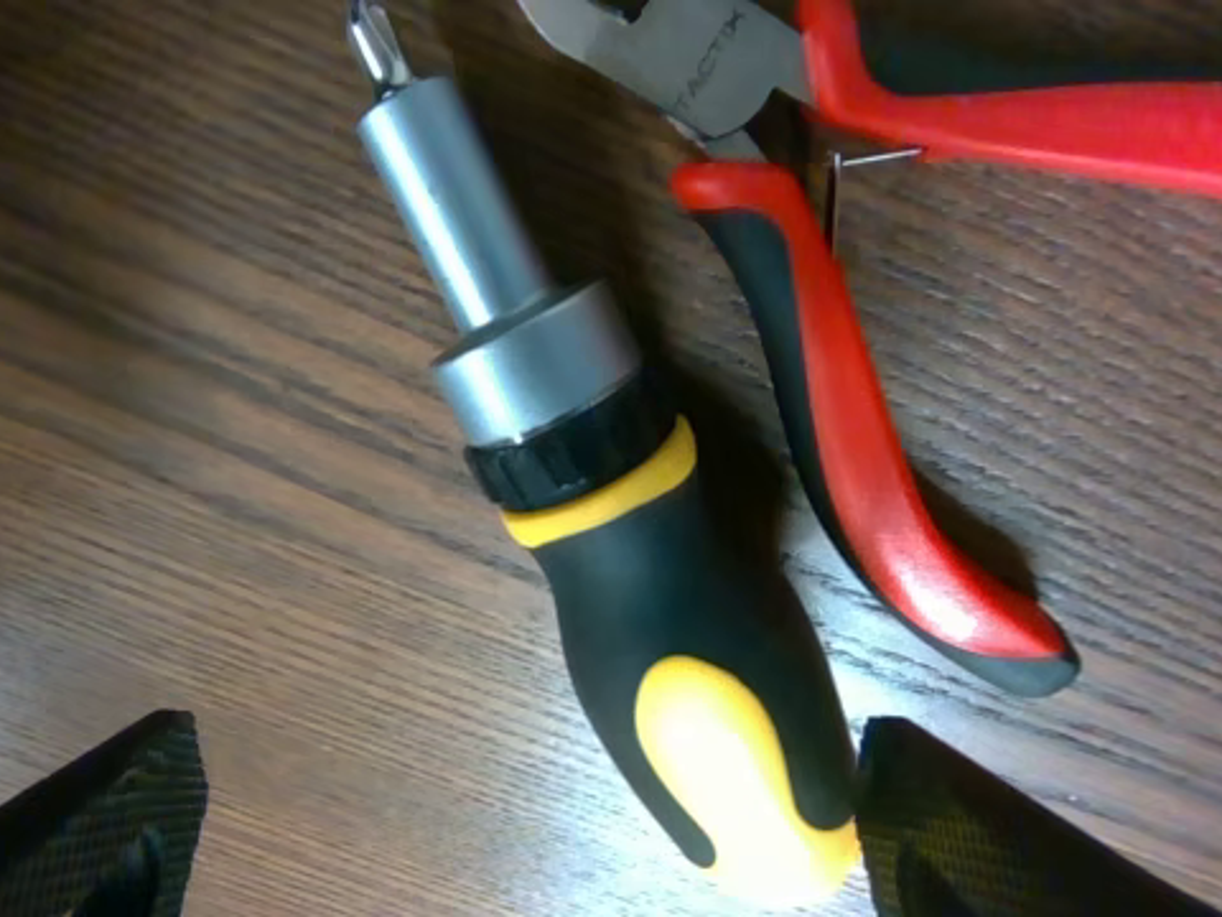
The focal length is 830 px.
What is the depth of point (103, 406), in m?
0.116
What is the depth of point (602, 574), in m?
0.089
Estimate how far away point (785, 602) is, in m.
0.096
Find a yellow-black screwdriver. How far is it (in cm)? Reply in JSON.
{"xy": [719, 722], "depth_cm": 9.0}
